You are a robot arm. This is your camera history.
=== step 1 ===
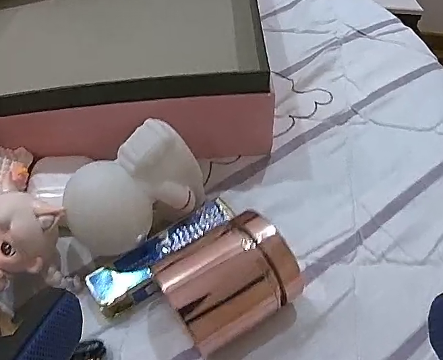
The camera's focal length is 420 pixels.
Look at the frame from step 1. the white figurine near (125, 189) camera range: 18.5 cm
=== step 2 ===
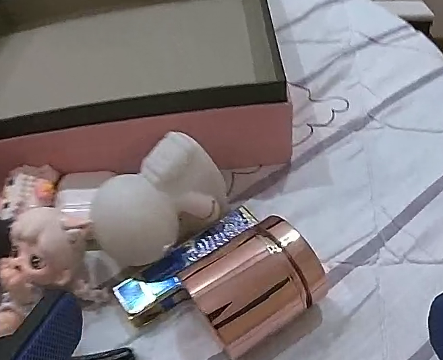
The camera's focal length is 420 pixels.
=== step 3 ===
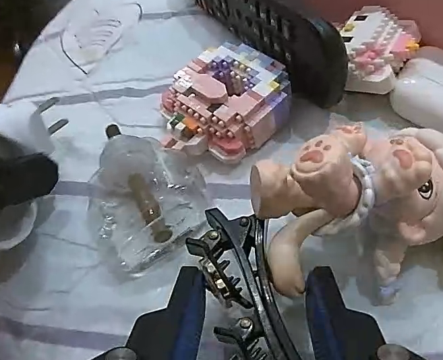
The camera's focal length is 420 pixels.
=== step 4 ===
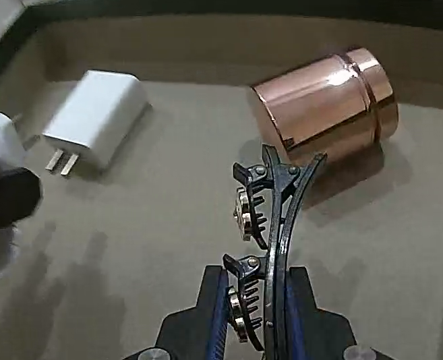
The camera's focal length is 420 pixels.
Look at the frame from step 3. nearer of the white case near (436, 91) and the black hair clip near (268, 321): The black hair clip
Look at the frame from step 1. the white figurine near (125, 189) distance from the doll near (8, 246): 6.3 cm
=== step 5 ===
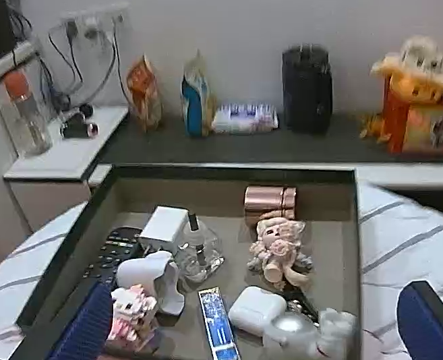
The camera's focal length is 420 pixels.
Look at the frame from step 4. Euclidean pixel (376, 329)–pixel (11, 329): 16.9 cm
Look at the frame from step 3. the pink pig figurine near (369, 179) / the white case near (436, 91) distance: 7.2 cm
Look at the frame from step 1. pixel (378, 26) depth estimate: 31.4 cm
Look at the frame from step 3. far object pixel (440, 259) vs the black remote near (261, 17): The black remote near (261, 17)
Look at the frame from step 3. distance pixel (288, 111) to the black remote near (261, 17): 4.4 cm
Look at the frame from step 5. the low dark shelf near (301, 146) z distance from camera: 113.0 cm
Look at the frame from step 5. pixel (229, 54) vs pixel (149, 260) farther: Pixel (229, 54)
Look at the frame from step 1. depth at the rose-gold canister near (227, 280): 16.0 cm
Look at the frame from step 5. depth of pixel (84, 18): 121.4 cm
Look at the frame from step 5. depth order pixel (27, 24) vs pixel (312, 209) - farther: Pixel (27, 24)
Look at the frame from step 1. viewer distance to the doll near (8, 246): 17.4 cm
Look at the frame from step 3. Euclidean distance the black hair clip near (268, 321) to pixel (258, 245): 2.3 cm
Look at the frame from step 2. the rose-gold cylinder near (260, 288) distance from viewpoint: 16.3 cm
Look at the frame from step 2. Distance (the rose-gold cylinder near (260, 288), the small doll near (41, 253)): 10.2 cm
